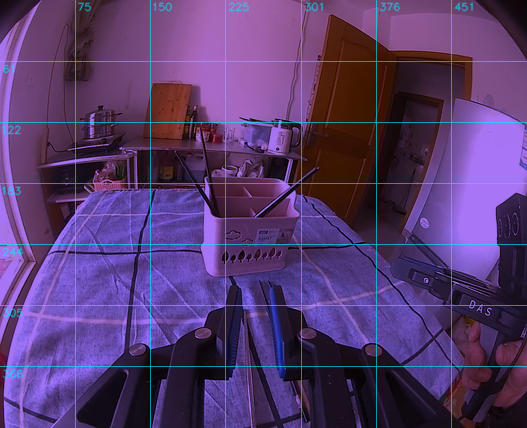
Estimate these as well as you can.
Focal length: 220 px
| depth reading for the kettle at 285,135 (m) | 1.3 |
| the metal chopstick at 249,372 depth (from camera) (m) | 0.2 |
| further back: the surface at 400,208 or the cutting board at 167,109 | surface at 400,208 |
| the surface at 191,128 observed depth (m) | 1.5 |
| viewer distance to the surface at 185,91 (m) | 1.3 |
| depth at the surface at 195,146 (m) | 1.3 |
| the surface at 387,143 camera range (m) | 2.8 |
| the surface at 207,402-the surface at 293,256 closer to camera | surface at 207,402 |
